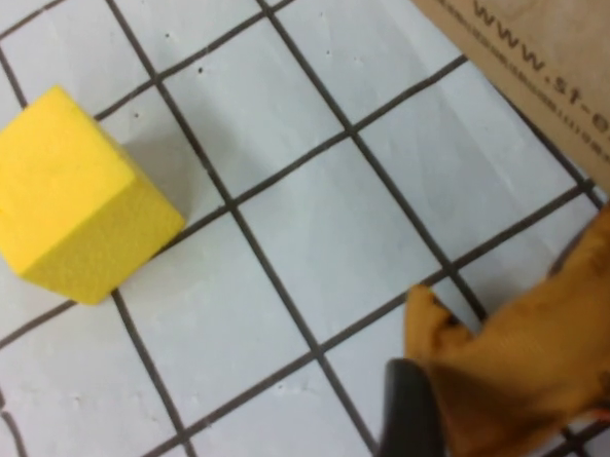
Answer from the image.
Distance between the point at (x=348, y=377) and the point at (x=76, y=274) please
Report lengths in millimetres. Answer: approx. 75 millimetres
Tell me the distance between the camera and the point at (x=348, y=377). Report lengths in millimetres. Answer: approx. 159 millimetres
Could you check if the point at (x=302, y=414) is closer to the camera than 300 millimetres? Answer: yes
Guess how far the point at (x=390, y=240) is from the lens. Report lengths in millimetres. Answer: approx. 169 millimetres
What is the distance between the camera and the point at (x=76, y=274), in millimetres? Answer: approx. 161 millimetres
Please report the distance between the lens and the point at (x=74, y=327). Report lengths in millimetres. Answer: approx. 177 millimetres
